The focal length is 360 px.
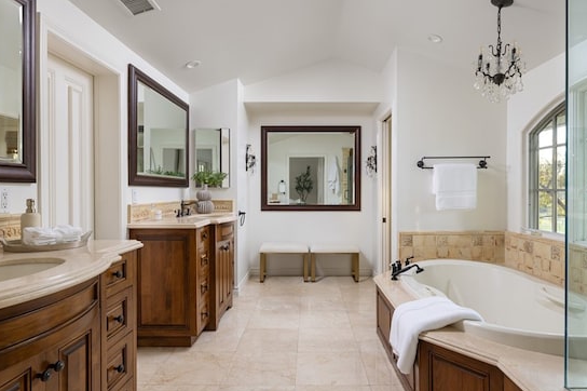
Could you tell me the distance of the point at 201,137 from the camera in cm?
410

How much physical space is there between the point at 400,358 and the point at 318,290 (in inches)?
95.0

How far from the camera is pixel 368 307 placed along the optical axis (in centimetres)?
369

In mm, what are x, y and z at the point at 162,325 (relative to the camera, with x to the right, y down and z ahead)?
(-967, 960, 2693)

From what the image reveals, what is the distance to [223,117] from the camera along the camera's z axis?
4140mm

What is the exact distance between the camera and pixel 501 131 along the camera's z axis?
3.49 meters

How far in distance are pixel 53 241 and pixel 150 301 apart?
1312 mm

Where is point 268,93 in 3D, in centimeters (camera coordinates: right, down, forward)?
(-31, -125, 445)

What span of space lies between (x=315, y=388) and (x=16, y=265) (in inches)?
65.9

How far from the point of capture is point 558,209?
2943 millimetres

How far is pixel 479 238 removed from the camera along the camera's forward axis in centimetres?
347

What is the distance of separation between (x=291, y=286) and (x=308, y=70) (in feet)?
8.75

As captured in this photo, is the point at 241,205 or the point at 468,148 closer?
the point at 468,148

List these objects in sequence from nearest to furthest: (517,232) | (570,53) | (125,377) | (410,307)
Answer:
(570,53) → (125,377) → (410,307) → (517,232)

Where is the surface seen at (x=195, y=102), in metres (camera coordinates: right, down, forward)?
(-1.11, -1.07, 4.15)

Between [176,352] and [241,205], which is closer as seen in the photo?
[176,352]

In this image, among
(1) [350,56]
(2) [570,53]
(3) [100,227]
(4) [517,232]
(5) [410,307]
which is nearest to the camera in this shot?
(2) [570,53]

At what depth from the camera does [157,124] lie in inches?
128

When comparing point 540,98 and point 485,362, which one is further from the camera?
point 540,98

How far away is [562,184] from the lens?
2.90 m

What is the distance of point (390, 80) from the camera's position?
386 centimetres

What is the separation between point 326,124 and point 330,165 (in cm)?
57

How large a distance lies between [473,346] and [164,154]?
2868 millimetres
